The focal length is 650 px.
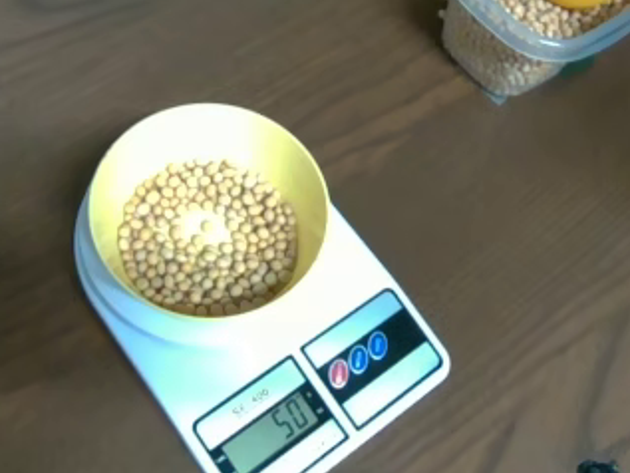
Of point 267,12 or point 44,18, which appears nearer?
point 44,18

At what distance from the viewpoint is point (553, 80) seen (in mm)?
514

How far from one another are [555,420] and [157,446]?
9.25 inches

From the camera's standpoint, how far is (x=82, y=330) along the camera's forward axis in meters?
0.361

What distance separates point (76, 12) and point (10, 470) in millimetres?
317

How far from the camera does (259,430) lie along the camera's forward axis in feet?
1.107

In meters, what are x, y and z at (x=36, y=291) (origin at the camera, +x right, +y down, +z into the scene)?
(-0.164, 0.032, 0.366)

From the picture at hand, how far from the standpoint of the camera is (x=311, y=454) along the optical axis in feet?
1.113

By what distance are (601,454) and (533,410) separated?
4.6cm

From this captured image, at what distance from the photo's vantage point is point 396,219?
433 millimetres

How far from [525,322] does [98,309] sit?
26.2cm

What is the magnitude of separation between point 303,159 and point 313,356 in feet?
0.355

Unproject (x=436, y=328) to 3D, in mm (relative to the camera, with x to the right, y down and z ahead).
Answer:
(74, 58, 403)

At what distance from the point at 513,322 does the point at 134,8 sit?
0.343m

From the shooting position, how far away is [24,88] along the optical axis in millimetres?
426

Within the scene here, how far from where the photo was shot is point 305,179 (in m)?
0.346

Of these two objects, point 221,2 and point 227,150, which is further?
point 221,2

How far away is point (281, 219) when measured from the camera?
0.359 m

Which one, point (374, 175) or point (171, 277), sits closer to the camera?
point (171, 277)

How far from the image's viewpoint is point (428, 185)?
17.70 inches

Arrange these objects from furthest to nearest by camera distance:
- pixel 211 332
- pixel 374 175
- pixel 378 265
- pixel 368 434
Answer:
pixel 374 175
pixel 378 265
pixel 368 434
pixel 211 332

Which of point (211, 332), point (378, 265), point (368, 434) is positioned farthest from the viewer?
point (378, 265)

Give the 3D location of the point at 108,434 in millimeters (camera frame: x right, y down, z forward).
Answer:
(-113, 108, 338)
